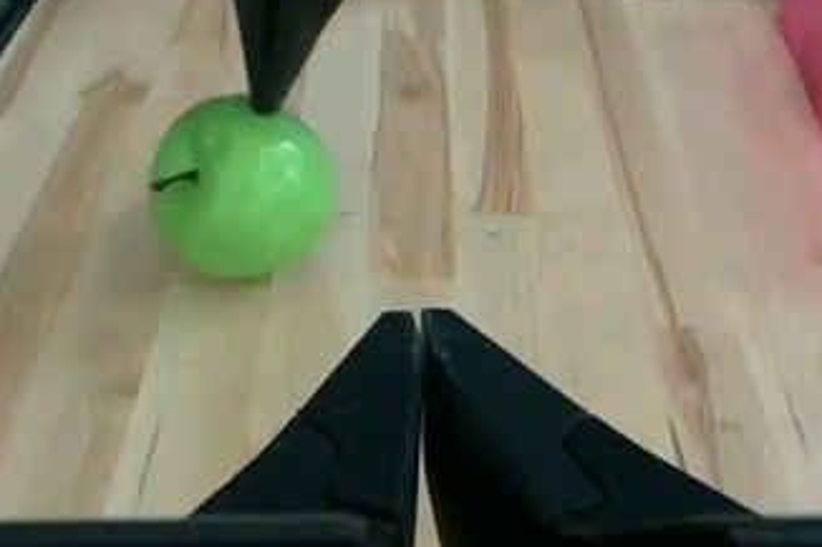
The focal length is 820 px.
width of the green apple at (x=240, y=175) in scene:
0.078m
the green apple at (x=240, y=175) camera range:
0.336m
